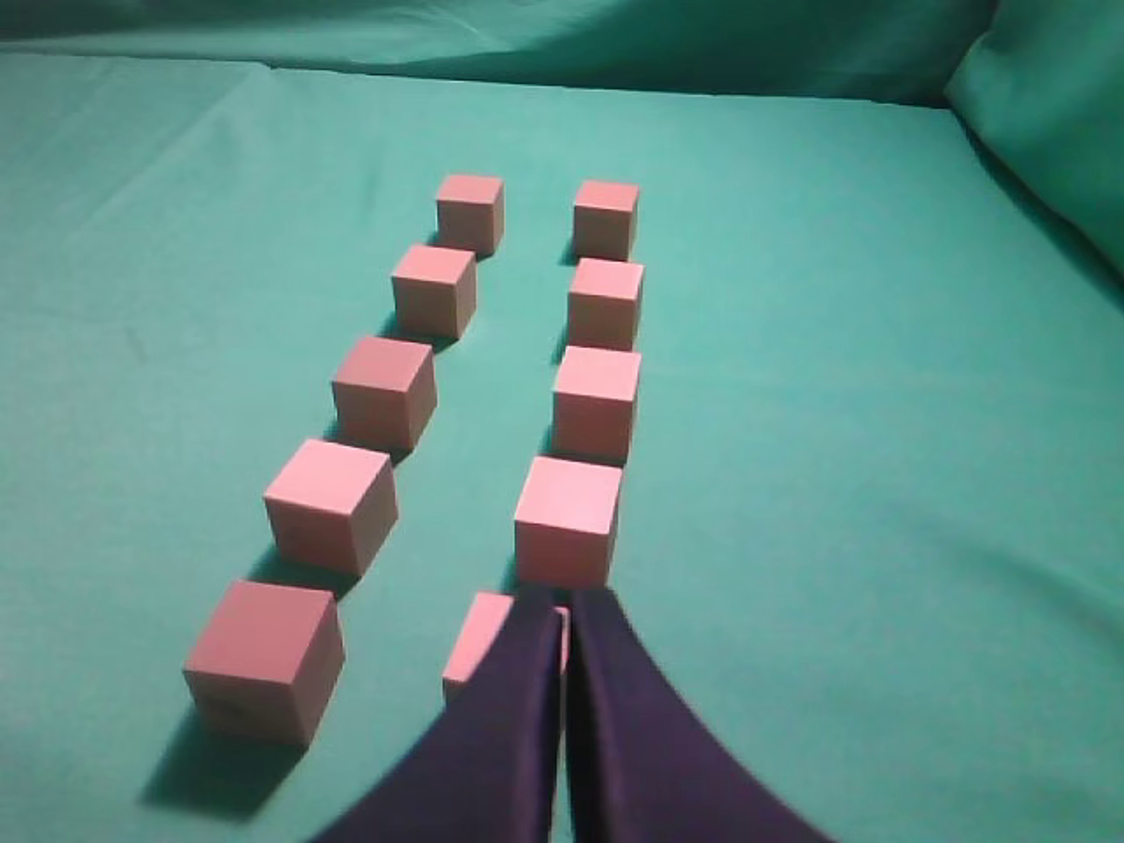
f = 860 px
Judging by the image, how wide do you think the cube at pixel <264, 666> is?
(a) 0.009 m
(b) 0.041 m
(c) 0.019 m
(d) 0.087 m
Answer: b
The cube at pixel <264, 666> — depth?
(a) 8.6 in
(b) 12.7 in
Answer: a
